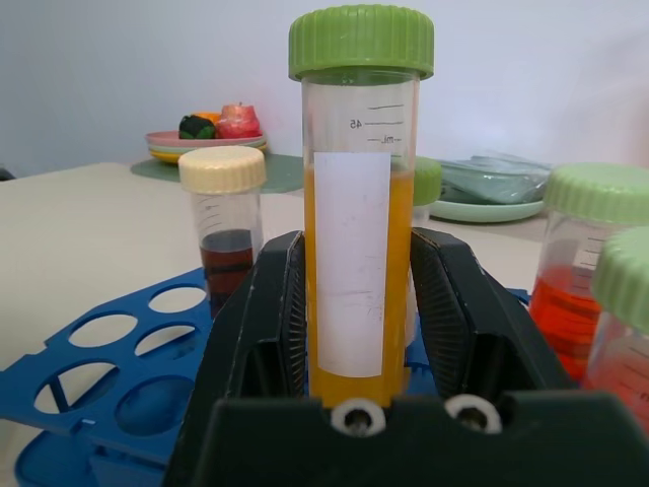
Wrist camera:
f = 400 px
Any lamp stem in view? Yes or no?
no

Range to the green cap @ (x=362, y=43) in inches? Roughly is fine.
3

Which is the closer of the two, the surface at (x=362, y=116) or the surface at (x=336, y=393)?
surface at (x=362, y=116)

